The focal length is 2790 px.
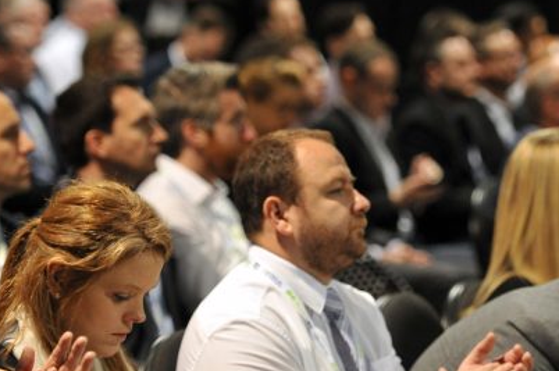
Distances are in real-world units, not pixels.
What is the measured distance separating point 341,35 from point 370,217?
4969 millimetres

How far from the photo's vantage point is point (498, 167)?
1351 centimetres

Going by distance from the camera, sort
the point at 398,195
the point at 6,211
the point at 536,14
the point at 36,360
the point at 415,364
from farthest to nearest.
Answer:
the point at 536,14
the point at 398,195
the point at 6,211
the point at 415,364
the point at 36,360

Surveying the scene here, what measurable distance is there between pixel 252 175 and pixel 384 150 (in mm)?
7406

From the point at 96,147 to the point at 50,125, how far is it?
11.8 ft

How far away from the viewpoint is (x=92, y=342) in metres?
4.51

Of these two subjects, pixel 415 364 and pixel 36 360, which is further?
pixel 415 364

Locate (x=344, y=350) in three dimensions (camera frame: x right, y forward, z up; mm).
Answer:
(126, 5436, -322)

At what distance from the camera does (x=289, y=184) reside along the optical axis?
545 cm

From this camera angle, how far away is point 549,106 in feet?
39.4

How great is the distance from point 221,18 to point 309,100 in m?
3.98

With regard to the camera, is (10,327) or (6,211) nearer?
(10,327)

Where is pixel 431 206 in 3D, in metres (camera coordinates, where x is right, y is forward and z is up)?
(0.69, 12.64, -0.09)

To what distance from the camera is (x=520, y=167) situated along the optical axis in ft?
23.7

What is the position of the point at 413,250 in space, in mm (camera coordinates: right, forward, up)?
(517, 10750, -252)

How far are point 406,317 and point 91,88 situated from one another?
2094mm

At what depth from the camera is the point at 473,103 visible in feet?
46.4

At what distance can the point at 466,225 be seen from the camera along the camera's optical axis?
12.8 m

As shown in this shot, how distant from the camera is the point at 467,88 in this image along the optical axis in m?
14.4

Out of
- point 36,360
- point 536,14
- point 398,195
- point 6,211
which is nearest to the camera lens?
point 36,360

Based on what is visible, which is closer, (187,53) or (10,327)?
(10,327)

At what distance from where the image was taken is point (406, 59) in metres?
20.2

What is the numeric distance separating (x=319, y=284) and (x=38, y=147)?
5.92 meters
